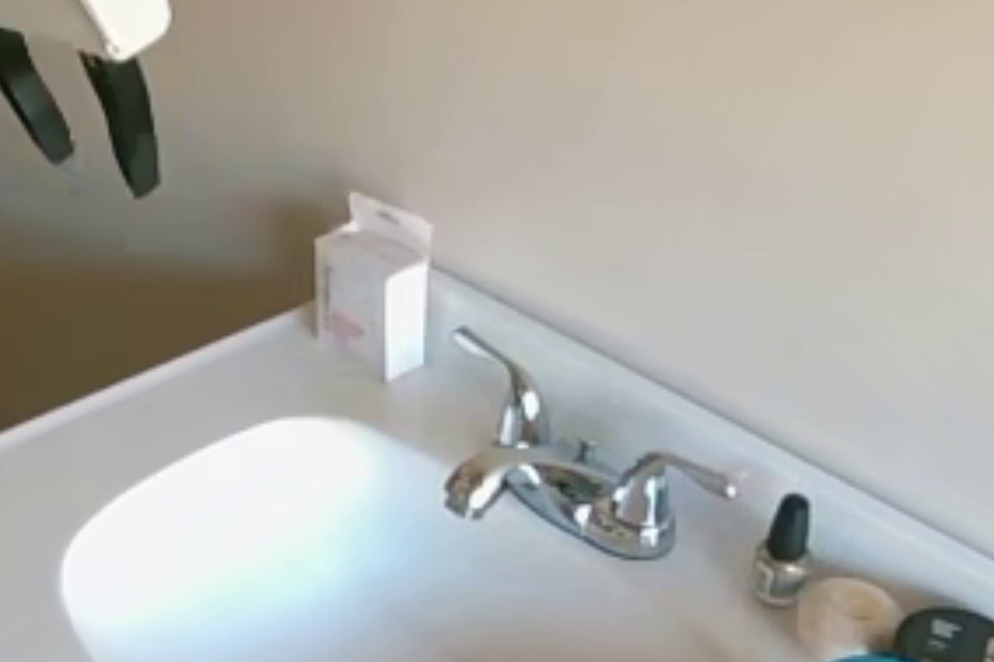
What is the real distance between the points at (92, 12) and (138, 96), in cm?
8.3
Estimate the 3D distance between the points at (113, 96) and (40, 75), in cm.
10.0
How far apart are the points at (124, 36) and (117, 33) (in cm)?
0.4
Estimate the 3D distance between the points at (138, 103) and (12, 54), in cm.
9.8
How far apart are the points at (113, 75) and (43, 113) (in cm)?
11.0
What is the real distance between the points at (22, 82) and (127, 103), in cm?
9.7
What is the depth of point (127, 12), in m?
0.659
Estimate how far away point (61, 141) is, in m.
0.820
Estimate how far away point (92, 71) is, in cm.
71.1
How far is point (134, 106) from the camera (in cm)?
73.4
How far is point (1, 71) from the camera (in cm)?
78.6
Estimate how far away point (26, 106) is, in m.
0.795
